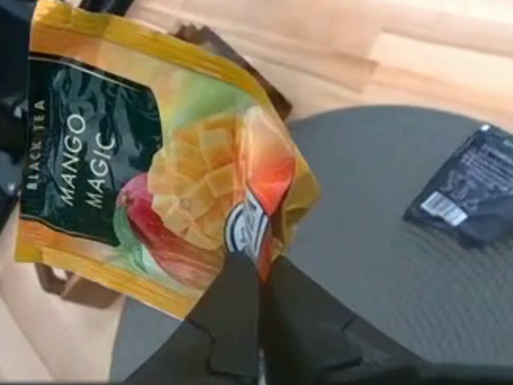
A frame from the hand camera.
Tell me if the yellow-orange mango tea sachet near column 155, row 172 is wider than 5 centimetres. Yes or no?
yes

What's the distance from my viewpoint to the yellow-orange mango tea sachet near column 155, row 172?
Approximately 10.9 centimetres.

